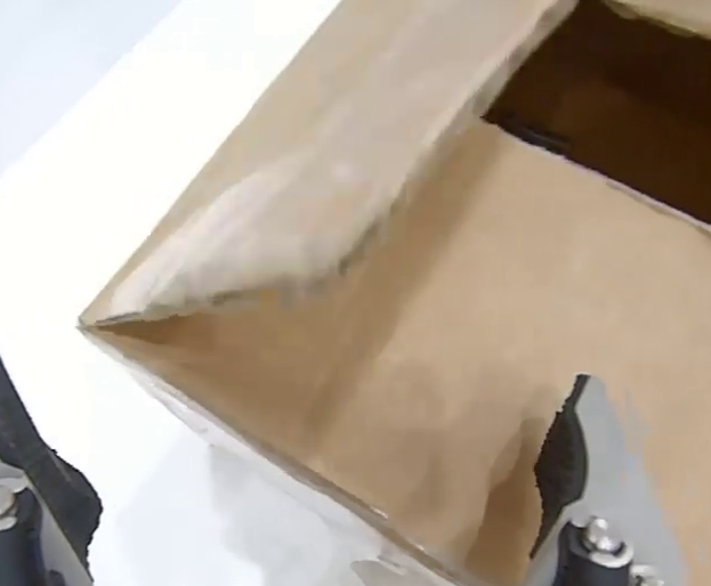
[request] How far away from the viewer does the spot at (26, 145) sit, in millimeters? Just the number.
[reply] 1162
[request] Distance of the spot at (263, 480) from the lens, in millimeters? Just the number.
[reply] 271
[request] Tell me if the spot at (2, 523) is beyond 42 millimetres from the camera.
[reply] Yep.
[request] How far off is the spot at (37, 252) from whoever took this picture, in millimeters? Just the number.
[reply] 323
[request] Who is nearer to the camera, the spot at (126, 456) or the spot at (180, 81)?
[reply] spot at (126, 456)
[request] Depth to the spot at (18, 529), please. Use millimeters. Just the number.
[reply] 60
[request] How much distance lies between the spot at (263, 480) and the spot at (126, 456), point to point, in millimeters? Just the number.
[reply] 75
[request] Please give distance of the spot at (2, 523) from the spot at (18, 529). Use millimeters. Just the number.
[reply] 2
